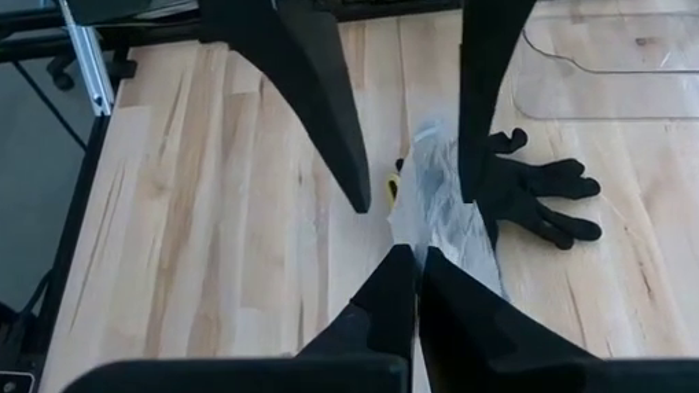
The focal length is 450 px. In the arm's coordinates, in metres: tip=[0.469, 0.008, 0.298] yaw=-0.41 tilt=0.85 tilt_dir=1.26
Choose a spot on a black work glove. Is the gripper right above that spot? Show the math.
Black work glove: pixel (518, 182)
Going straight down, the gripper lands at: (428, 377)
Offset right in the image ≈ 0.092 m
Offset up in the image ≈ 0.163 m
Image right, in the arm's axes = (cos(yaw), sin(yaw)) = (cos(-0.41), sin(-0.41)) = (0.917, -0.399)
Image up, in the arm's axes = (-sin(yaw), cos(yaw)) = (0.399, 0.917)
Move = offset right * image right + offset up * image up = 0.092 * (0.917, -0.399) + 0.163 * (0.399, 0.917) = (0.149, 0.113) m
Target = tip + move = (0.469, 0.008) + (0.149, 0.113) = (0.618, 0.121) m
Length of the move = sqrt(0.149^2 + 0.113^2) = 0.187 m
Lined up (within 0.02 m)? 0.187 >= 0.02, so no
